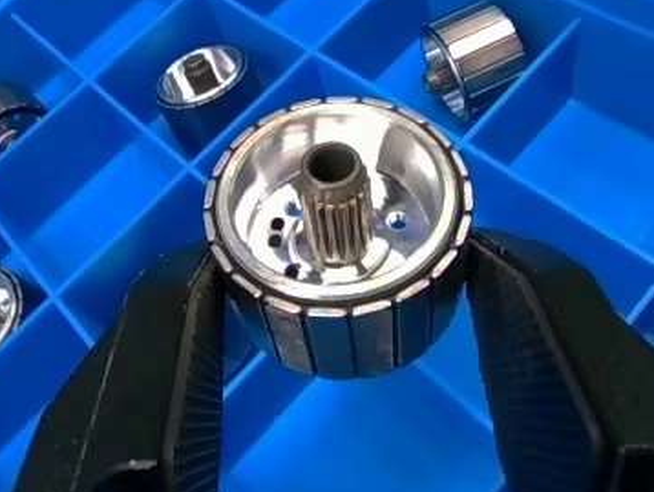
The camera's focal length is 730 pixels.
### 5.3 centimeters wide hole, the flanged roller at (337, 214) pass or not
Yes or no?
Yes

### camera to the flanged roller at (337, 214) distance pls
9.6 centimeters

